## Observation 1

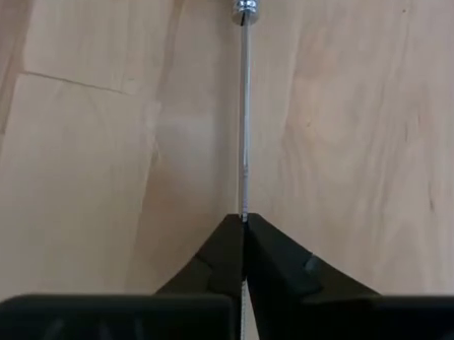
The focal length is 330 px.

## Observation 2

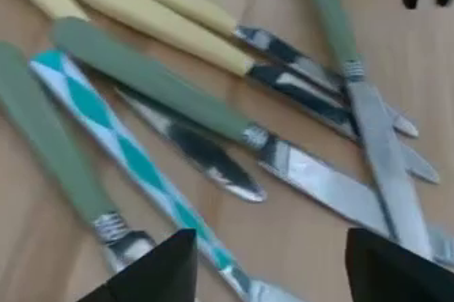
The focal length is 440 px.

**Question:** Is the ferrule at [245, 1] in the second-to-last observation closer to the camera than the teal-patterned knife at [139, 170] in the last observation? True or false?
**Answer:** True.

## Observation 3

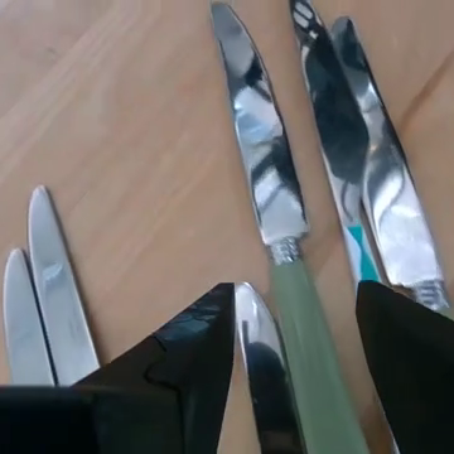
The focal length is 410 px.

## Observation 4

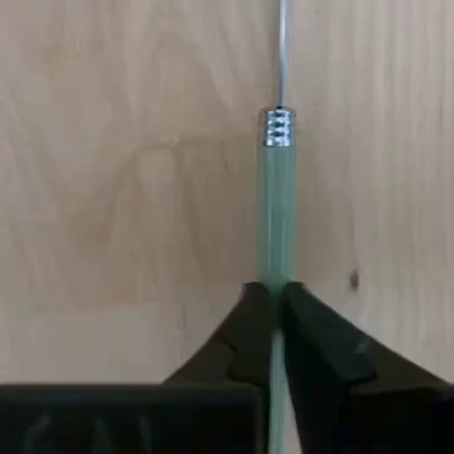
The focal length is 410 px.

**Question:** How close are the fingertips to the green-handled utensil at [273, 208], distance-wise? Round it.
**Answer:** Roughly 1 inch.

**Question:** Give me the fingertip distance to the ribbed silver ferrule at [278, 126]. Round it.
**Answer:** Roughly 2 inches.

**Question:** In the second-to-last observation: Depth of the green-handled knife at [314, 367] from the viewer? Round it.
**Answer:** Roughly 5 inches.

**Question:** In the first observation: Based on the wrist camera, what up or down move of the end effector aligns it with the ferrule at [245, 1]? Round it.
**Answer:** 3 inches up.

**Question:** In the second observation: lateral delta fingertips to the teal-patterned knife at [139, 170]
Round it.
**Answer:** 2 inches to the left.

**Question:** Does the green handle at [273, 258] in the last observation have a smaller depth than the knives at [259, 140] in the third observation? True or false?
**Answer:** True.

